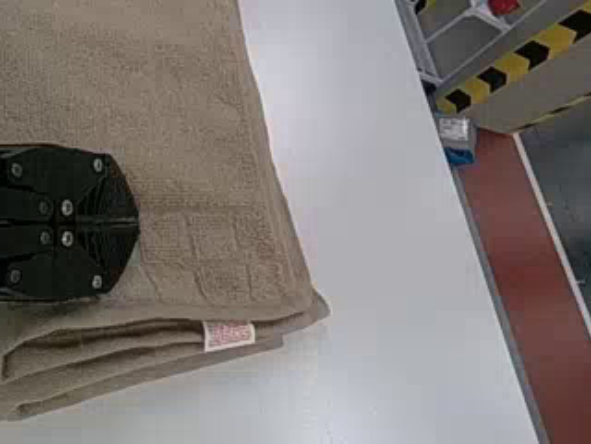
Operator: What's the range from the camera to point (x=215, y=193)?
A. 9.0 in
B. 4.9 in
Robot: A
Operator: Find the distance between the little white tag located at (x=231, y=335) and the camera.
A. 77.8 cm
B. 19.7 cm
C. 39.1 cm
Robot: B
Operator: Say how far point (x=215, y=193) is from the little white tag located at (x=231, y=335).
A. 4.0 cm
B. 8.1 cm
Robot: B
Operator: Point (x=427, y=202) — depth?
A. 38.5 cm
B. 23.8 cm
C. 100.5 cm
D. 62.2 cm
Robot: A
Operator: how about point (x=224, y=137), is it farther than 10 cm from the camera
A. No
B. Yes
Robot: B
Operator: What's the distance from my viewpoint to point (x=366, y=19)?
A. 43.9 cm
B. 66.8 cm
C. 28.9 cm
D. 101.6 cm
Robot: A
